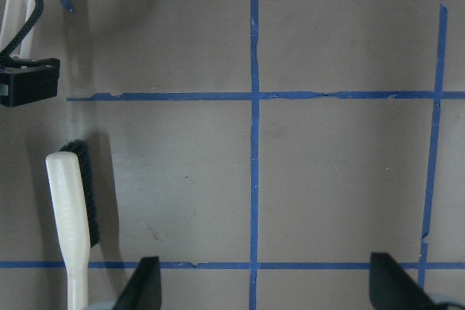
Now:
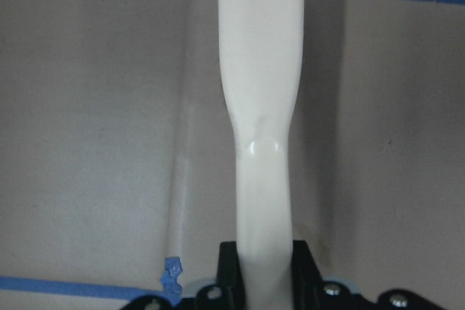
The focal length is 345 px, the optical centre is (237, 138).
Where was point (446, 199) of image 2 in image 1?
[222, 200]
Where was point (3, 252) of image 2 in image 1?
out of view
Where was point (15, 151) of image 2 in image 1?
out of view
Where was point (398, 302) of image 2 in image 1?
on the gripper
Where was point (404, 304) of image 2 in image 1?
on the gripper
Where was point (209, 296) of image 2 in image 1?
on the gripper
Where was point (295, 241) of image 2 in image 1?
on the gripper
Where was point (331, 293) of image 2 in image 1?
on the gripper
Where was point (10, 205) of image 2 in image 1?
out of view
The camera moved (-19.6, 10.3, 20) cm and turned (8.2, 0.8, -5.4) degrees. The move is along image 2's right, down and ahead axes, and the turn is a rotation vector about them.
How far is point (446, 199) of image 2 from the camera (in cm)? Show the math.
In image 1: (222, 200)
Lens distortion: small
Without the rotation = (222, 200) rotated by (-8.2, -0.8, 5.4) degrees = (208, 251)
Shift in x = 208 - 446 = -238 px
Pixels from centre = 208 - 237 = -29 px
Depth = (focal length * move right - pixels from centre * move ahead) / shift = (345 * (-19.6) - (-29) * 20) / (-238) = (-6762 - (-580)) / (-238) = -6182 / (-238) = 26.0 cm
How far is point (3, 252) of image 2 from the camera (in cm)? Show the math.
In image 1: out of view, so can't triangulate
Depth: about 26.3 cm
